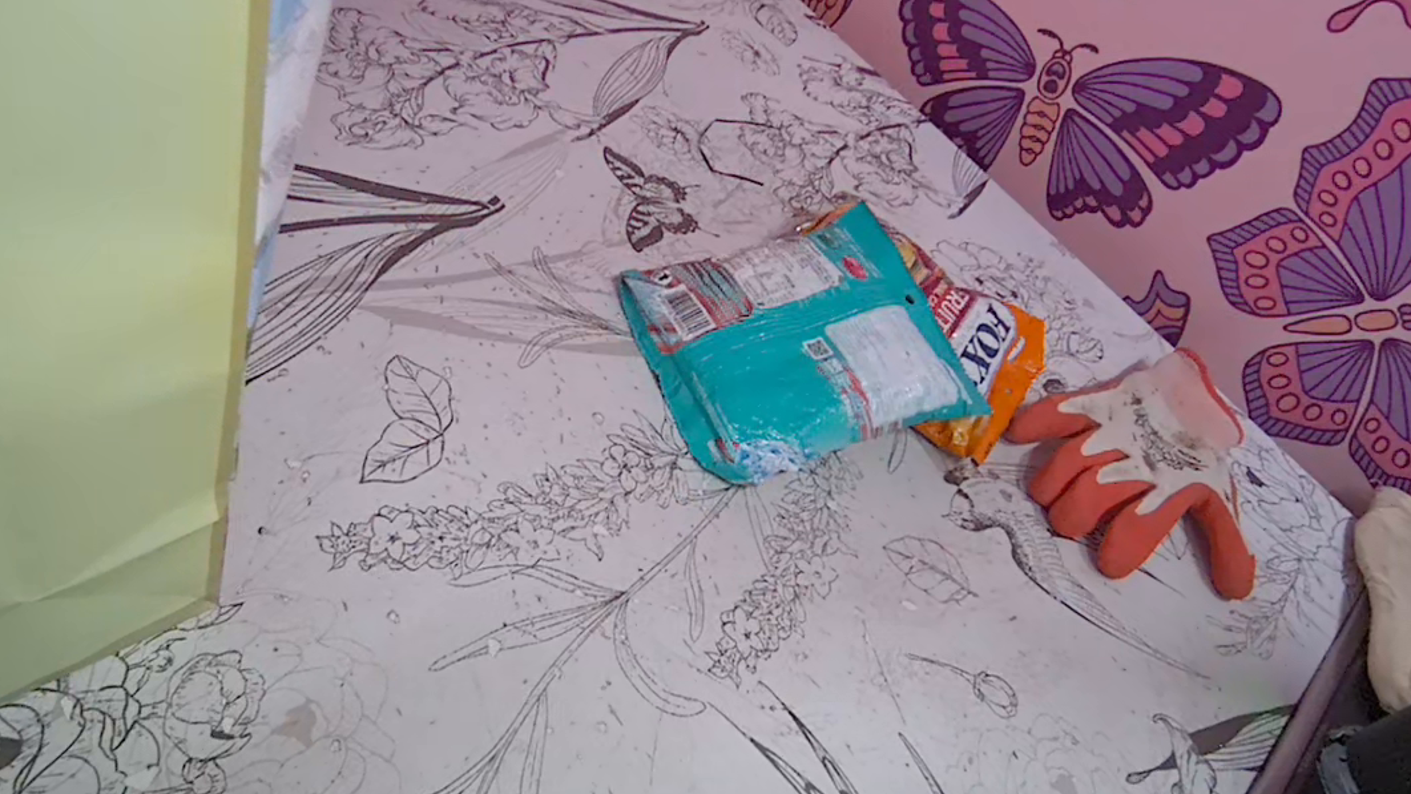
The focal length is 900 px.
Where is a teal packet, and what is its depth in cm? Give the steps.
Location: (794, 346)
Edge pixels: (770, 242), (832, 449)
Size in pixels = √((832 - 770)² + (449 - 242)²) = 216 px
Real size ≈ 11.6 cm
Distance = focal length × real size / size in pixels = 900 × 11.6 / 216 = 48.3 cm
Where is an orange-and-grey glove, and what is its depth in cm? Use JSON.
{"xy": [1140, 468], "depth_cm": 51.5}
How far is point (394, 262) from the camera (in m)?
0.432
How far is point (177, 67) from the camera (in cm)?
17.0
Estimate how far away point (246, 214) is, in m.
0.198
